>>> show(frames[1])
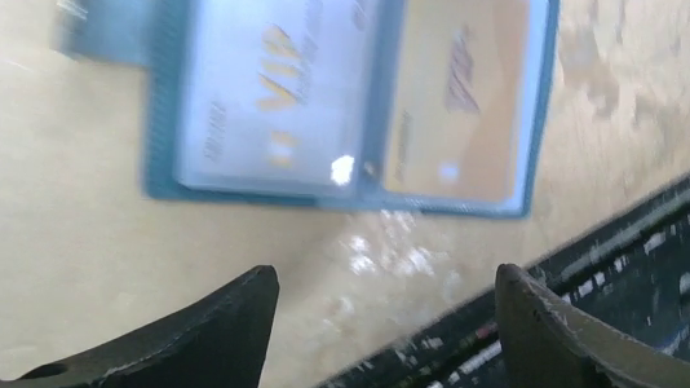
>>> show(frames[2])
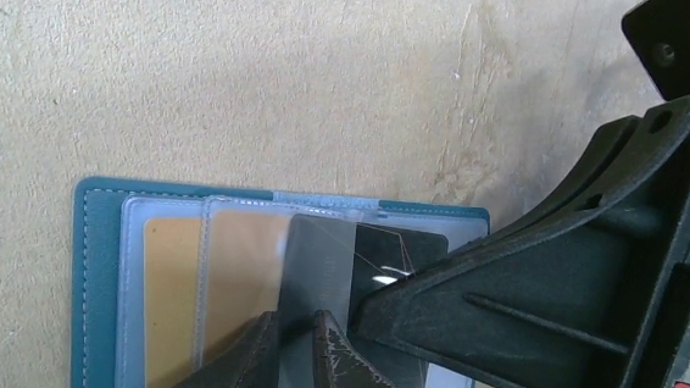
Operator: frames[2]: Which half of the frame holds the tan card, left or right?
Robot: left
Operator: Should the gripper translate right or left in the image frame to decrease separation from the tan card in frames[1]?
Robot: right
